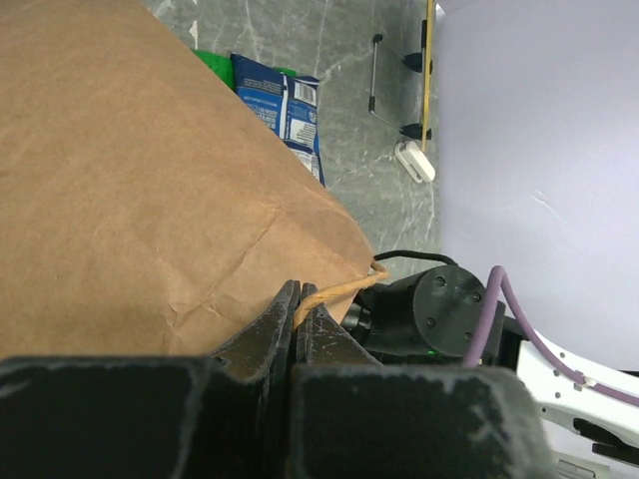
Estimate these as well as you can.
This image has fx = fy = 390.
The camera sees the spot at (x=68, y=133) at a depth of 18.6 centimetres.
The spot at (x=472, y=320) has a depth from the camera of 24.2 centimetres.
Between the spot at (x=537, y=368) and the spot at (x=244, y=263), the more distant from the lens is the spot at (x=537, y=368).
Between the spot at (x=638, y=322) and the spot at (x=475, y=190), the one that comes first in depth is the spot at (x=638, y=322).
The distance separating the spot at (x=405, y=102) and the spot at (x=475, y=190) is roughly 26.1 centimetres.
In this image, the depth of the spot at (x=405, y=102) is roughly 79.0 centimetres.
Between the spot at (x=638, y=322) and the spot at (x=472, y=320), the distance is 65.8 centimetres.
